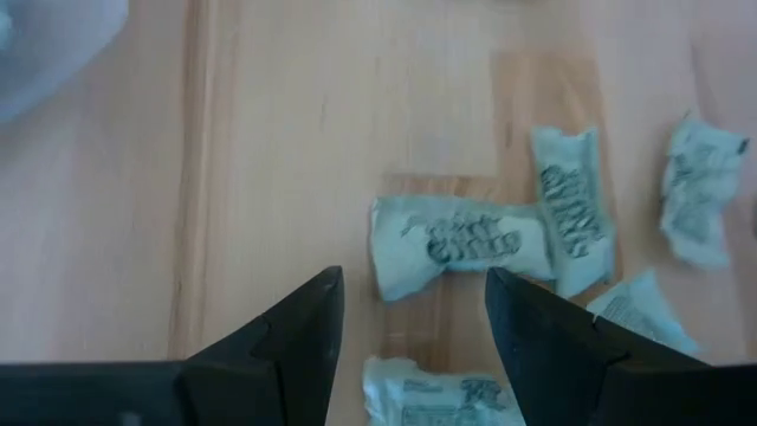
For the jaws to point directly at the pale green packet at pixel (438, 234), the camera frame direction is up.
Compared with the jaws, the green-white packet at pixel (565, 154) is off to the right.
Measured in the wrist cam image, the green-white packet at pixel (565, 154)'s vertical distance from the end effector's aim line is three centimetres up.
